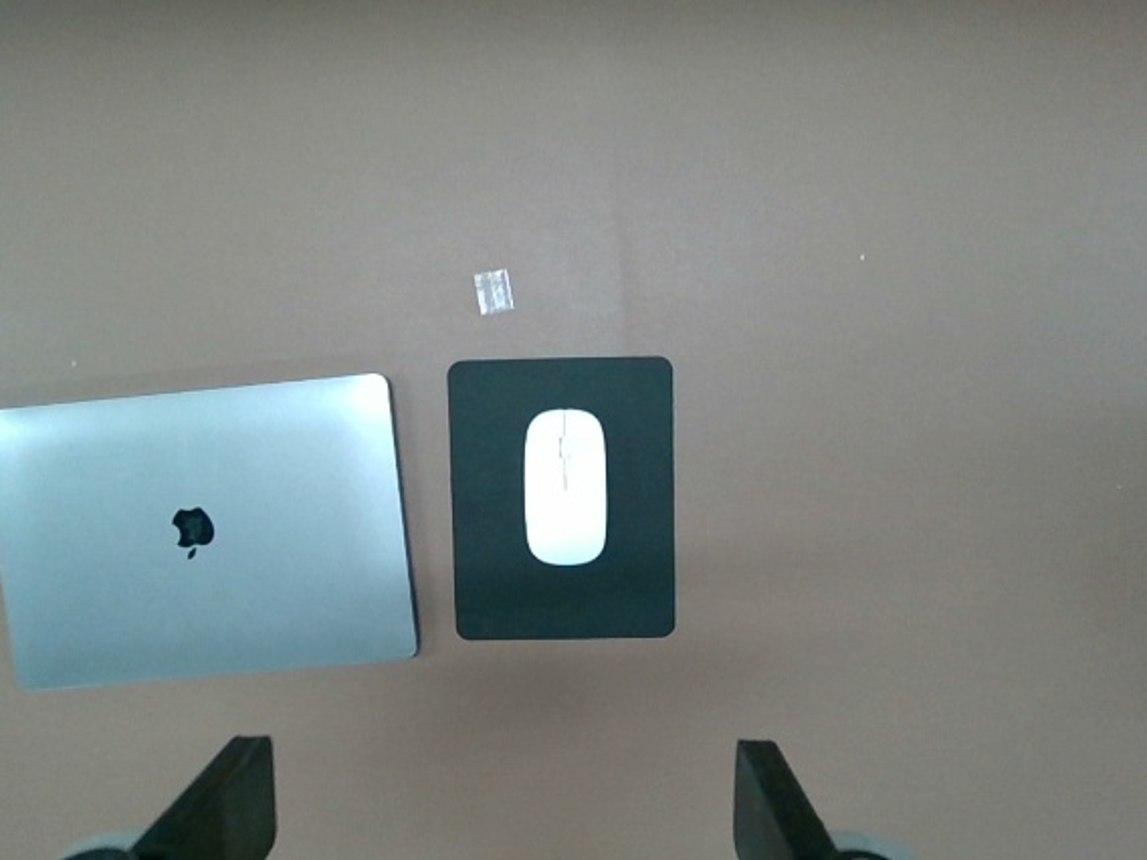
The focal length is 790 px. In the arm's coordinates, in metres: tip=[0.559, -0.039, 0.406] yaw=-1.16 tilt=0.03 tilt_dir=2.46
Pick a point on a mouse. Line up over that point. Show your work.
Mouse: pixel (564, 455)
Spot straight below the gripper: (558, 491)
Error right in the image ≈ 0.004 m
Error up in the image ≈ 0.025 m
Image right, in the arm's axes = (cos(yaw), sin(yaw)) = (cos(-1.16), sin(-1.16)) = (0.399, -0.917)
Image up, in the arm's axes = (-sin(yaw), cos(yaw)) = (0.917, 0.399)
Move = error right × image right + error up × image up = 0.004 × (0.399, -0.917) + 0.025 × (0.917, 0.399) = (0.025, 0.006) m
Goal = tip + move = (0.559, -0.039) + (0.025, 0.006) = (0.584, -0.033) m
Distance to move = √(0.025² + 0.006²) = 0.026 m
Lined up to begin with (within 0.02 m)? 0.026 ≥ 0.02, so no
